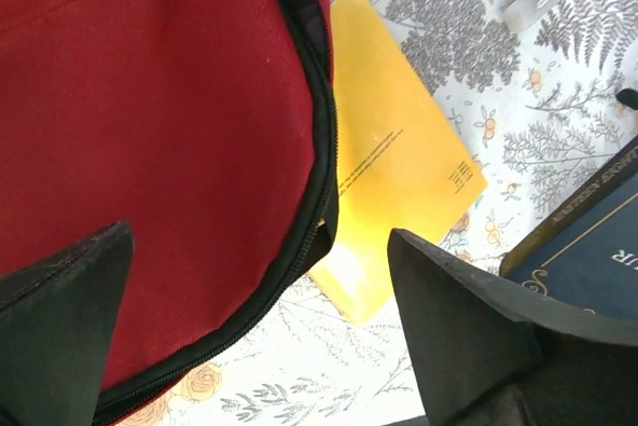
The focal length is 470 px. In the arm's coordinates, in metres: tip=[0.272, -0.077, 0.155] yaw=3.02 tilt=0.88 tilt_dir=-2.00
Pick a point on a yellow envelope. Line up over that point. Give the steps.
Yellow envelope: at (391, 163)
Spot straight below the gripper: (176, 199)
Error right in the picture: about 0.145 m
Error up in the picture: about 0.022 m
Picture right, in the arm's axes = (cos(yaw), sin(yaw)) = (cos(3.02), sin(3.02)) = (-0.993, 0.121)
Picture up, in the arm's axes = (-sin(yaw), cos(yaw)) = (-0.121, -0.993)
Move = error right * picture right + error up * picture up = 0.145 * (-0.993, 0.121) + 0.022 * (-0.121, -0.993) = (-0.147, -0.004) m
New position = tip + move = (0.272, -0.077) + (-0.147, -0.004) = (0.125, -0.081) m
Length of the move = sqrt((-0.147)^2 + (-0.004)^2) = 0.147 m
Lined up before moving (within 0.02 m)? 0.147 >= 0.02, so no
